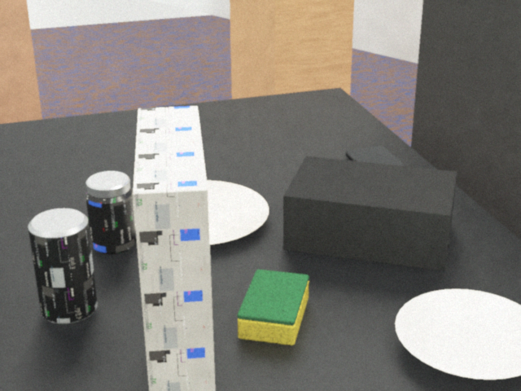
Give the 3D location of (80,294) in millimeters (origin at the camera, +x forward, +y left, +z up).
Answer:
(941, 206, -113)

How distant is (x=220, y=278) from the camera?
1043 millimetres

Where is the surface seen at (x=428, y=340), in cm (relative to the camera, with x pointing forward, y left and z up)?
(91.7, -18.7, -16.2)

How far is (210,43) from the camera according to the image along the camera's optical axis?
485.9cm

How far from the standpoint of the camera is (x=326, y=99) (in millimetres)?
1632

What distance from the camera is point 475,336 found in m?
0.925

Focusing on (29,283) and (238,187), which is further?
(238,187)

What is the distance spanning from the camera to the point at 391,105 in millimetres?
3906

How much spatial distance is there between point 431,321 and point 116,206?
0.420m

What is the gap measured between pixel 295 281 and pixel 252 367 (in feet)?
0.436

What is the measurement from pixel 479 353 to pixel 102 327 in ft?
1.395

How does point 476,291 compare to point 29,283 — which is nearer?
point 476,291

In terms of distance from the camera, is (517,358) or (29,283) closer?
(517,358)

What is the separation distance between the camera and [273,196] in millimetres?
1249

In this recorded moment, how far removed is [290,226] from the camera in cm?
108.6

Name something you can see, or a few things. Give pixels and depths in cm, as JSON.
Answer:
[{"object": "sponge", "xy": [273, 307], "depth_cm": 92.6}, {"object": "box", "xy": [174, 249], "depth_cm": 69.7}]

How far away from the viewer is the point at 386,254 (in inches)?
41.99

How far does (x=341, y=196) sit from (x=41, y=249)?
0.385 metres
